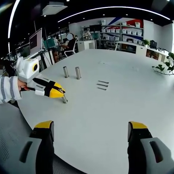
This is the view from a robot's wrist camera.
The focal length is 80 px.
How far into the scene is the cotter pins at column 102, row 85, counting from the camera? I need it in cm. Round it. Approx. 34 centimeters.
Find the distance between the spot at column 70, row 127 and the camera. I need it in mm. Approx. 196 millimeters.
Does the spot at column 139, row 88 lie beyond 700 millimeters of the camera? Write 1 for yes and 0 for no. 0
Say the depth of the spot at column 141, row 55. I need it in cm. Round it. Approx. 76 centimeters.
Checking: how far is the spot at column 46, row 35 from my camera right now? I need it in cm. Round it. Approx. 144 centimeters.
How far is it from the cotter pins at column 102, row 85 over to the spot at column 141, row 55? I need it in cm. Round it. Approx. 87 centimeters.
